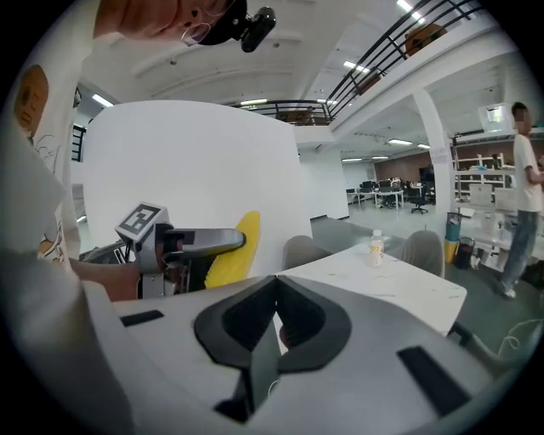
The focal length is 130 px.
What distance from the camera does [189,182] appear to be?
1258 mm

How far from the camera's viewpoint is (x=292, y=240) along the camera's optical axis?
3.502 ft

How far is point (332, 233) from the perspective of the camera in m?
3.097

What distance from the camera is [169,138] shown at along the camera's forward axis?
114.1cm

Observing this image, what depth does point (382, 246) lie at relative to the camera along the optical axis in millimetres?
494

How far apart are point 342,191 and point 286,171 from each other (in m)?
3.998

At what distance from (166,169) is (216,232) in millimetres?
1636

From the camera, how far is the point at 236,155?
4.402 ft

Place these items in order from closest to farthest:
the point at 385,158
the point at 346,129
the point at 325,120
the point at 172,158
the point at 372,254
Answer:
the point at 372,254 < the point at 172,158 < the point at 346,129 < the point at 325,120 < the point at 385,158

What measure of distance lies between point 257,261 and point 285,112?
3.800 m

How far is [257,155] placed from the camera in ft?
4.558

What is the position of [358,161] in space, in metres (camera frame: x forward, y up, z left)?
(4.895, 2.379, -3.774)

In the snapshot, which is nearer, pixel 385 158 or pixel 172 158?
pixel 172 158

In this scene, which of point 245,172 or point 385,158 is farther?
point 385,158

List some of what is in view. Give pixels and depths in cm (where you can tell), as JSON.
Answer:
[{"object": "person", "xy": [520, 195]}, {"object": "corn cob", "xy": [232, 251], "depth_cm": 17.3}]

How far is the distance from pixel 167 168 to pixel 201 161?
42.8 centimetres

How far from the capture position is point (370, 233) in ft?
8.631

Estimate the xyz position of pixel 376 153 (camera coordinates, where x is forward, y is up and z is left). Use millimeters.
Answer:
(4501, 2710, -4553)
